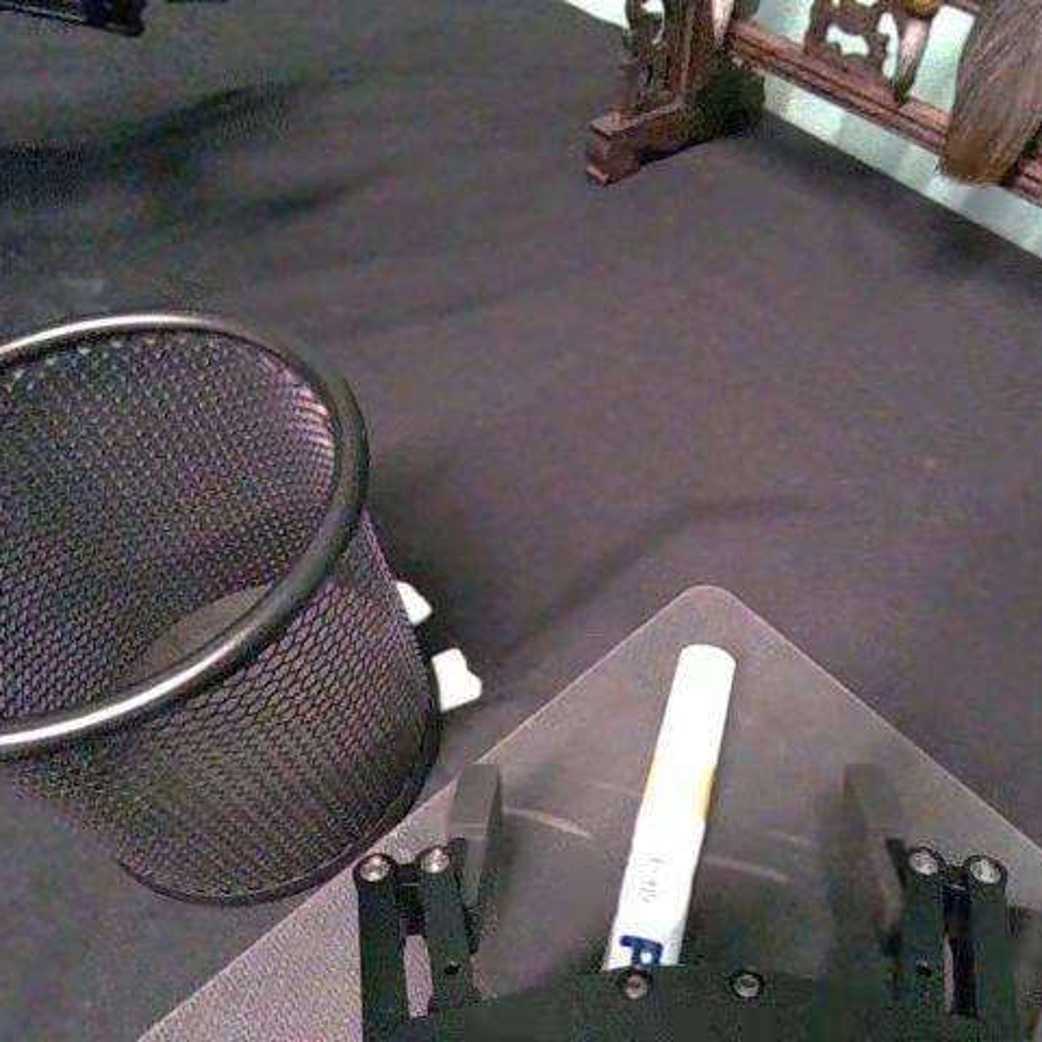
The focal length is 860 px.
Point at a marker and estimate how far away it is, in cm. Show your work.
Pixel: (678, 784)
Edges: (642, 804), (707, 818)
Apparent size = √((707 − 642)² + (818 − 804)²) = 66 px
True size ≈ 1.5 cm
Distance from the camera = focal length × true size / apparent size = 860 × 1.5 / 66 = 19.5 cm
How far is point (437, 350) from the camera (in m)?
0.303
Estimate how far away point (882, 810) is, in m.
0.150
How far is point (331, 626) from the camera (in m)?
0.142
